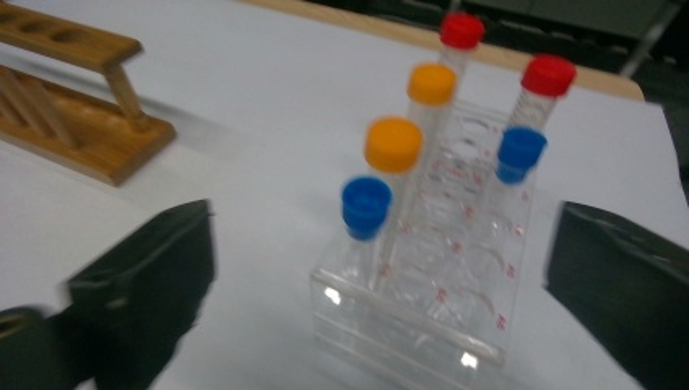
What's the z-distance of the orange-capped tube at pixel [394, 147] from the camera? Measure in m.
0.12
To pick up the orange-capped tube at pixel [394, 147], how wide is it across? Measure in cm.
2
